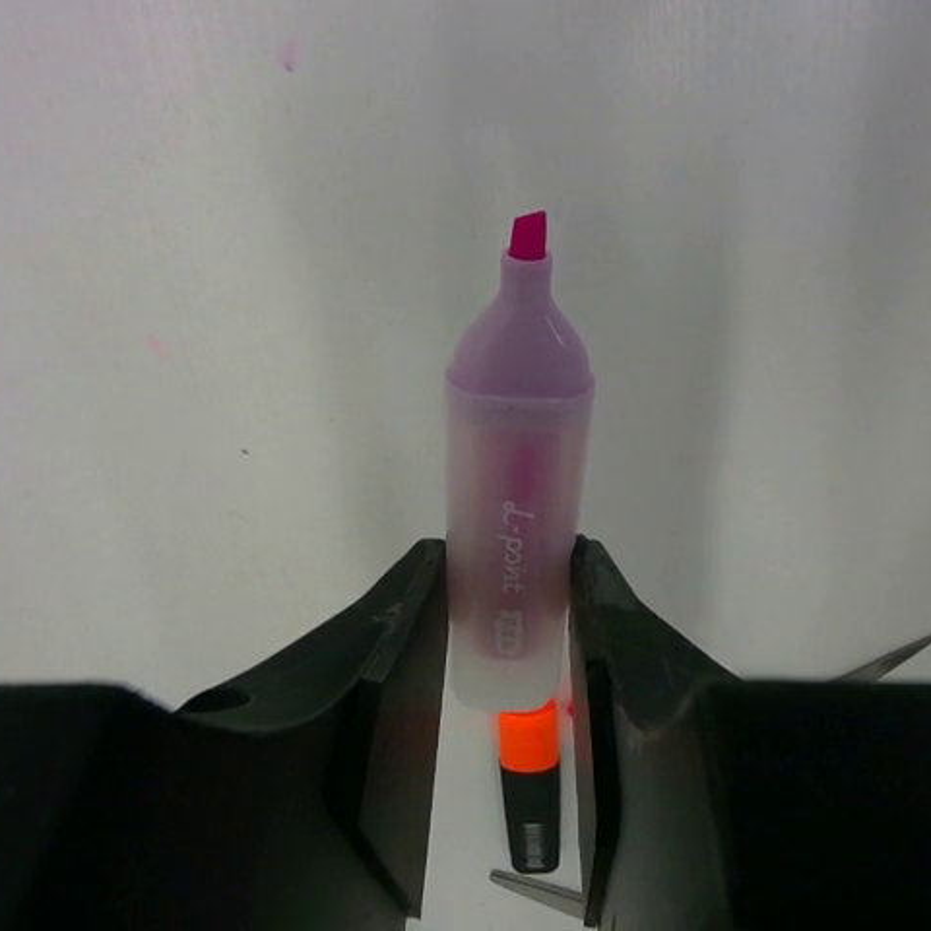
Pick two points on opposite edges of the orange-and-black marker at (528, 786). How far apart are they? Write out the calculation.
Real size ≈ 2.5 cm
Endpoints: (503, 786), (559, 786)
Size in the image = 559 − 503 = 56 px
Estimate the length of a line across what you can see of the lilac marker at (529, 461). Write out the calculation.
Real size ≈ 2.1 cm
Endpoints: (449, 461), (582, 461)
Size in the image = 582 − 449 = 133 px
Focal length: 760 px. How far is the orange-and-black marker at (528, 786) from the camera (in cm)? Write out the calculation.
Distance = focal length × real size / size in the image = 760 × 2.5 / 56 = 33.9 cm
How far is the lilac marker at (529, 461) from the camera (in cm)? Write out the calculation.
Distance = focal length × real size / size in the image = 760 × 2.1 / 133 = 12.0 cm
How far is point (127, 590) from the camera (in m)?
0.314
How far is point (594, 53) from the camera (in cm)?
23.3
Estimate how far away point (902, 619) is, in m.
0.318
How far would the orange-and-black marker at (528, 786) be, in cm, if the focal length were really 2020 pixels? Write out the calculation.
Distance = focal length × real size / size in the image = 2020 × 2.5 / 56 = 90.2 cm
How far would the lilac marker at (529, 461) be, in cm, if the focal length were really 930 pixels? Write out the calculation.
Distance = focal length × real size / size in the image = 930 × 2.1 / 133 = 14.7 cm
